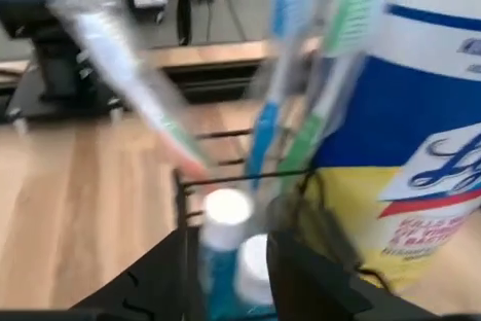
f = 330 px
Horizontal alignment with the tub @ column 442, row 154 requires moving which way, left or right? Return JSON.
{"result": "right"}
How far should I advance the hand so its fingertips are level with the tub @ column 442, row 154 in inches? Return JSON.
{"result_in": 1.7}
